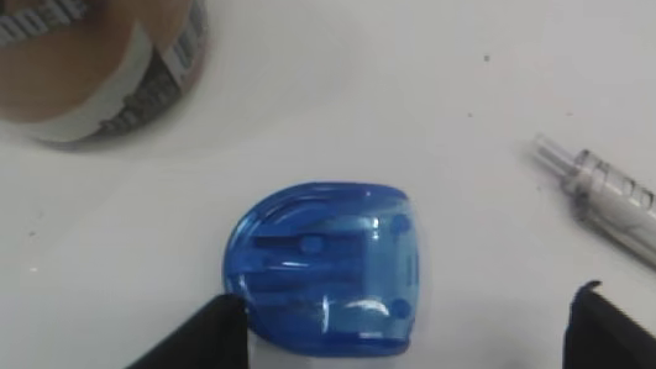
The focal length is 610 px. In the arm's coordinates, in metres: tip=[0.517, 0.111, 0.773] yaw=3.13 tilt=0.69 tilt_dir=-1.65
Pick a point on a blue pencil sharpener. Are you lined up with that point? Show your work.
Blue pencil sharpener: at (328, 272)
Where the gripper would land, going straight down: (405, 336)
Offset right in the picture: about -0.017 m
Offset up in the picture: about 0.013 m
Picture right, in the arm's axes = (cos(yaw), sin(yaw)) = (cos(3.13), sin(3.13)) = (-1.000, 0.012)
Picture up, in the arm's axes = (-sin(yaw), cos(yaw)) = (-0.012, -1.000)
Move = offset right * picture right + offset up * picture up = -0.017 * (-1.000, 0.012) + 0.013 * (-0.012, -1.000) = (0.017, -0.013) m
Goal = tip + move = (0.517, 0.111) + (0.017, -0.013) = (0.534, 0.098) m
Distance to move = sqrt(0.017^2 + (-0.013)^2) = 0.021 m
Lined up (within 0.02 m)? 0.021 >= 0.02, so no
